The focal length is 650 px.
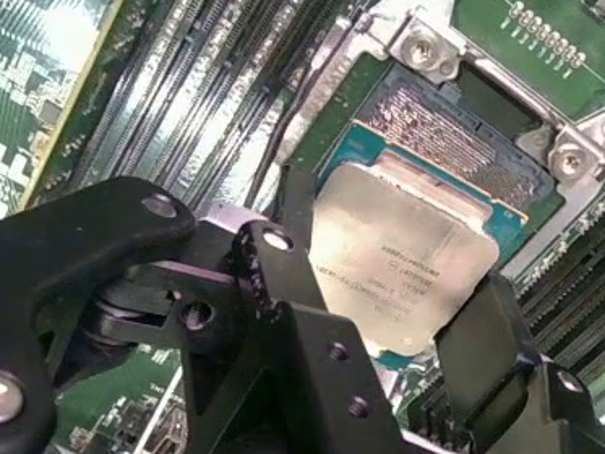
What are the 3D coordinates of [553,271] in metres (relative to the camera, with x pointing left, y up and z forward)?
(-0.071, -0.012, 0.176)

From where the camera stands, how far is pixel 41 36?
160mm

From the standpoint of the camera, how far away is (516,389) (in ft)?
0.398

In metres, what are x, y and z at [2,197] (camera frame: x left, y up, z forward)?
(0.081, 0.008, 0.181)

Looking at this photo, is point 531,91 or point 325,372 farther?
point 531,91

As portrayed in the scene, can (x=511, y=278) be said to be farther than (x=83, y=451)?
No

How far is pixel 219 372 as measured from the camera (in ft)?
0.364

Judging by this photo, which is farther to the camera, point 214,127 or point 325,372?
point 214,127

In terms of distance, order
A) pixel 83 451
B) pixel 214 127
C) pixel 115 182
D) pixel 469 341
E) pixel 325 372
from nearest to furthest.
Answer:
pixel 325 372, pixel 115 182, pixel 469 341, pixel 214 127, pixel 83 451

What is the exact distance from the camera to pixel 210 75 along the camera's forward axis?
0.520ft

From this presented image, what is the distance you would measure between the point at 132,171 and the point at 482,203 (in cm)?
8.9

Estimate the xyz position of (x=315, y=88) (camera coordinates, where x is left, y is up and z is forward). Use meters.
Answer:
(-0.003, 0.033, 0.158)

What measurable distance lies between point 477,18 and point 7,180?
127 mm

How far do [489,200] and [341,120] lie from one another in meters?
0.041

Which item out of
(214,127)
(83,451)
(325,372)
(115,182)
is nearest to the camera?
(325,372)

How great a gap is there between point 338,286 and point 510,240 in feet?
0.141

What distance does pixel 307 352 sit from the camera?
0.273 ft

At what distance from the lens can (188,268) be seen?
0.354ft

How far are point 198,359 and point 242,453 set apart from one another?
39 millimetres

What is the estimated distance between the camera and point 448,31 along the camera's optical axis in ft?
0.481

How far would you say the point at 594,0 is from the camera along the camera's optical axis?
14.1 cm

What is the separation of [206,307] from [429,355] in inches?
3.99

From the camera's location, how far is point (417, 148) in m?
0.159
